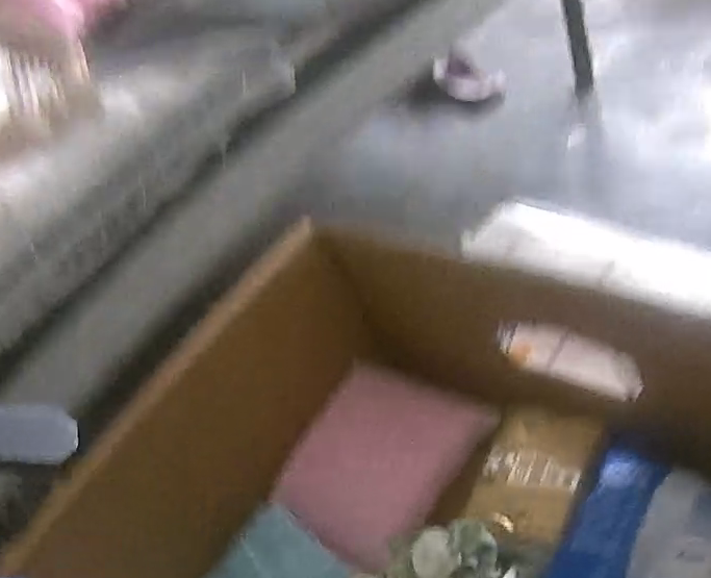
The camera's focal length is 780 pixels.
[request] From where this photo was taken, how far away is pixel <300, 477>?
[reply] 379 millimeters.
[request] quick q: pixel <260, 41> farther from cam than pixel <506, 135>? (Y/N)
[reply] N.
[request] depth of pixel <634, 190> relative to pixel <314, 115>, how much more
[reply] 175 millimeters.
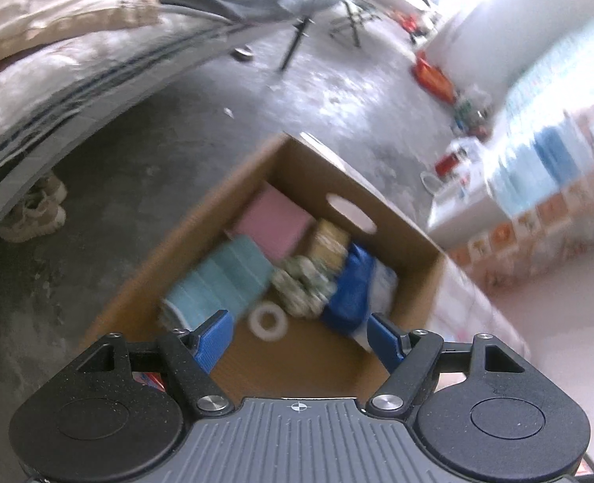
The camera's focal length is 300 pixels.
[request] From where this photo was taken, how far away is pixel <551, 224>?
[reply] 545 millimeters.
[request] quick q: pixel <259, 392> farther from cam than pixel <232, 94>? (Y/N)
[reply] N.
[request] depth of pixel <426, 62> relative to pixel <98, 365>, how much more
[reply] 1644 millimeters.
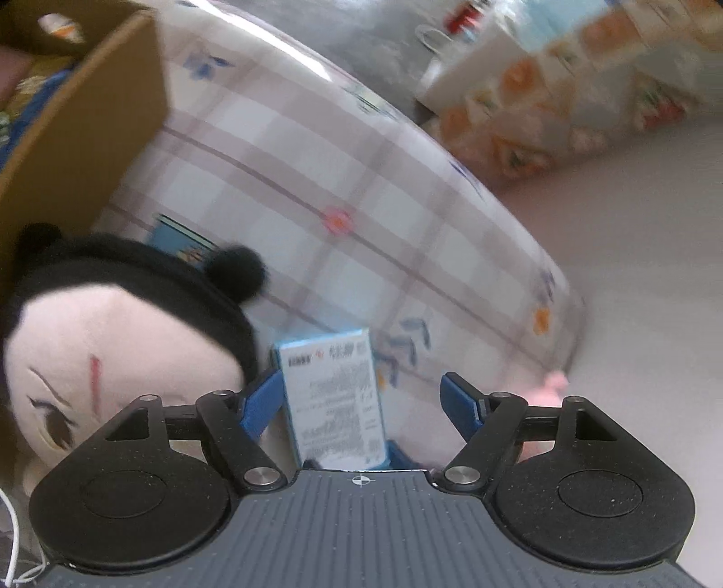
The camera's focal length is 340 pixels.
[request] From where this photo was taken, how far away is pixel <549, 346>?
[reply] 338 millimeters.
[request] quick q: pixel <317, 33> farther from cam than pixel <293, 334>? (Y/N)
[reply] Y.
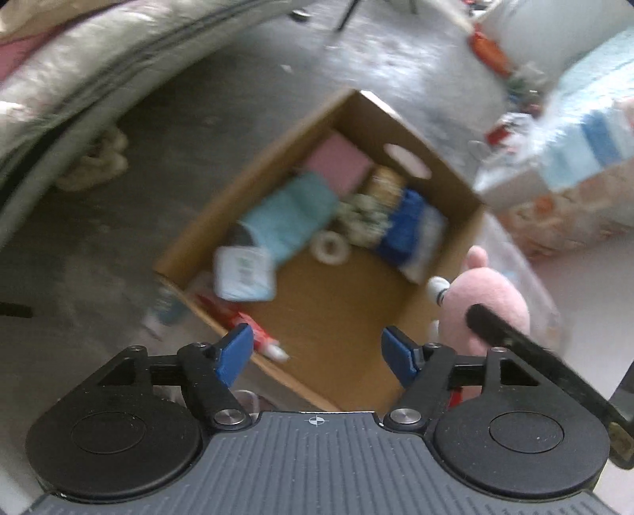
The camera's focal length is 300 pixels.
[request] From where this photo was taken, how far away is pixel <274, 309>?
[reply] 378 millimeters.
[request] quick q: pixel <546, 126> farther from cam than pixel <234, 288>? (Y/N)
[reply] Y.
